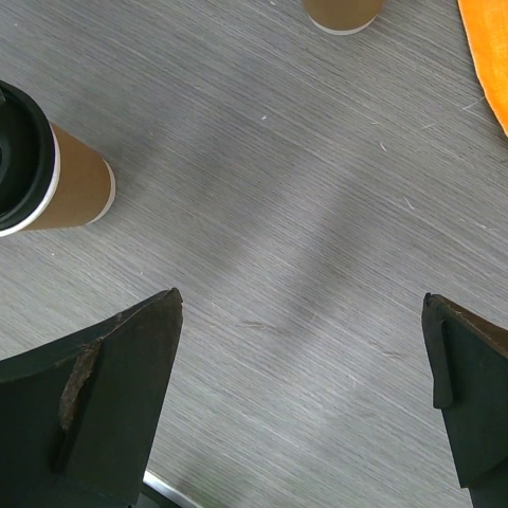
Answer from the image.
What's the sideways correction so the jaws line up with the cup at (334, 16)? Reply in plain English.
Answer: For the fingers to line up with the cup at (334, 16), the hand should shift 0.021m to the right.
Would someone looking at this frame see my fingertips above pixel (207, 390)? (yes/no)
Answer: Yes.
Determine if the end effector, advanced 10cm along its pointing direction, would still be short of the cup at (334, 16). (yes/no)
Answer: yes
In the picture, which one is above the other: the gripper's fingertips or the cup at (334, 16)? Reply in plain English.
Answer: In the picture, the cup at (334, 16) is above the gripper's fingertips.
